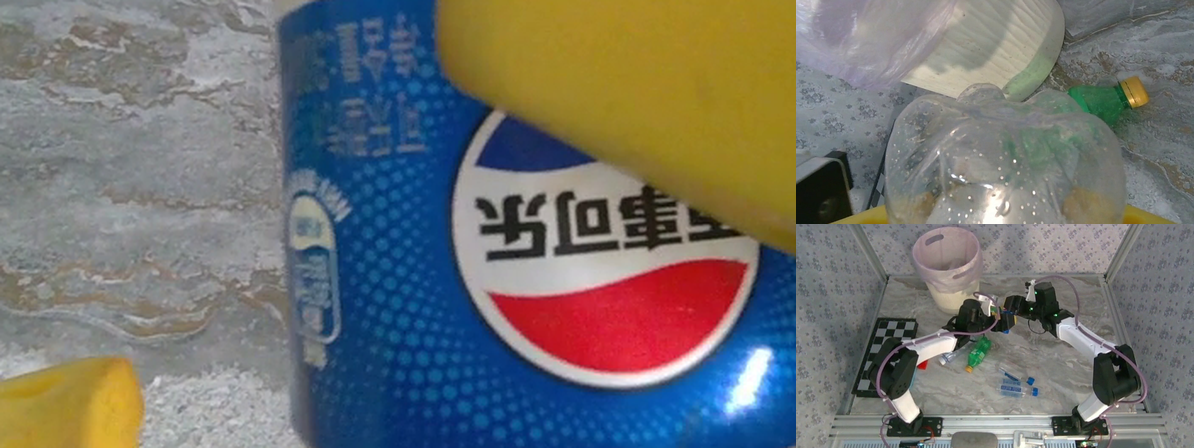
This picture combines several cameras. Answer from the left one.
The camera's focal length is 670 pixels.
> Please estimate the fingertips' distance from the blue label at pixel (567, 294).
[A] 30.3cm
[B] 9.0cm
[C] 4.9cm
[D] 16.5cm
C
